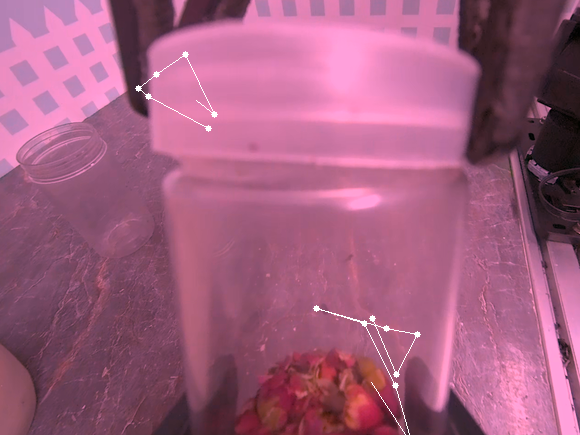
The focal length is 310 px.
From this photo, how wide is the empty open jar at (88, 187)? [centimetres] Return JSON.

{"estimate_cm": 6.5}

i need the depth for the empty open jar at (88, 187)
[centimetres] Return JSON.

{"estimate_cm": 27.8}

